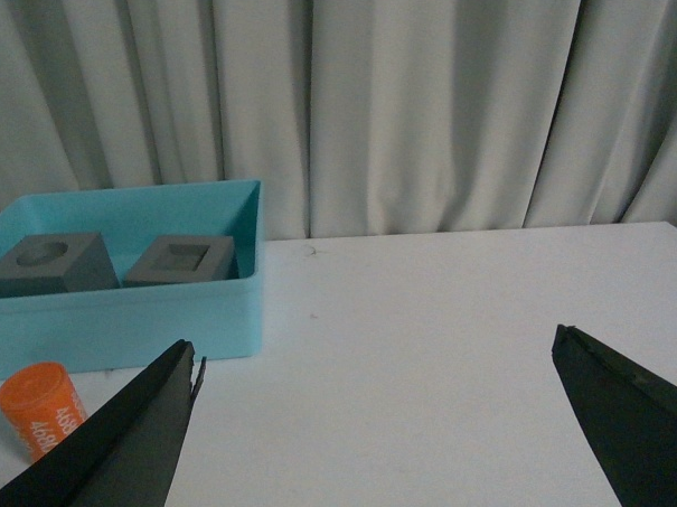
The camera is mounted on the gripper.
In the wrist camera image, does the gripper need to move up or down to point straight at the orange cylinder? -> Down
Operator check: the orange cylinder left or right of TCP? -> Left
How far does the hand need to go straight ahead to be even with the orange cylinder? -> 13.8 centimetres
